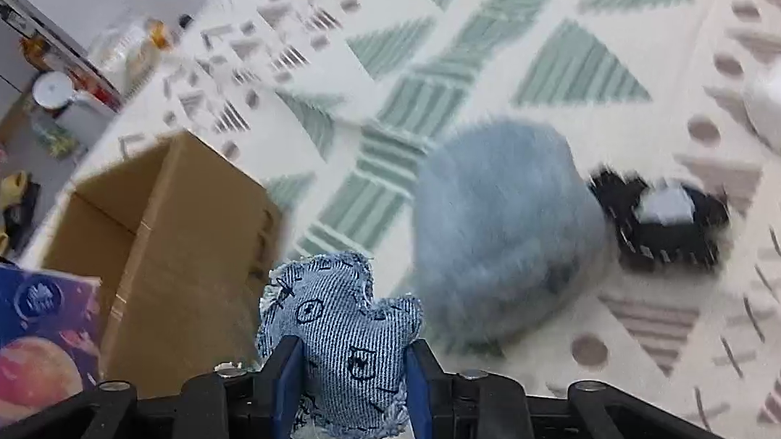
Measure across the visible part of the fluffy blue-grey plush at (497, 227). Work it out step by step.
Real span: about 7.4 cm
Edges: (414, 271), (585, 183)
Span in pixels = sqrt((585 - 414)^2 + (271 - 183)^2) = 192 px
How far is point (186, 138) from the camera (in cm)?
29.7
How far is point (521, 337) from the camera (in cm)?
23.2
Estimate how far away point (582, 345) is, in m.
0.217
